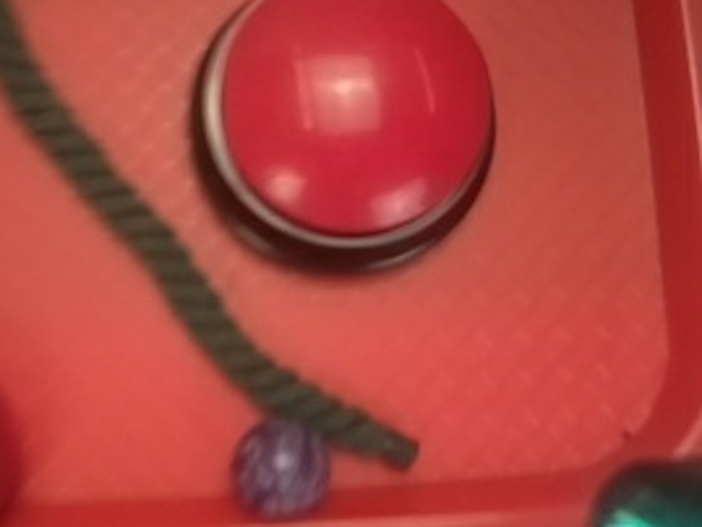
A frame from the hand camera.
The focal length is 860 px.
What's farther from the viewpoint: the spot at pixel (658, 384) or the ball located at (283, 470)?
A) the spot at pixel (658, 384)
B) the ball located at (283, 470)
A)
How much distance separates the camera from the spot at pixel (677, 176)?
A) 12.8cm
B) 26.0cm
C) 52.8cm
B)
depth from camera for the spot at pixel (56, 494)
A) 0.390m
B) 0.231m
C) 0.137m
B)
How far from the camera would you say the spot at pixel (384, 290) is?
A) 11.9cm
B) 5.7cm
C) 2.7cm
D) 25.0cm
D)
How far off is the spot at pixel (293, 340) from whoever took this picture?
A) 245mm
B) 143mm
A)
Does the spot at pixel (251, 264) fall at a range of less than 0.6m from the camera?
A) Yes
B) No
A)
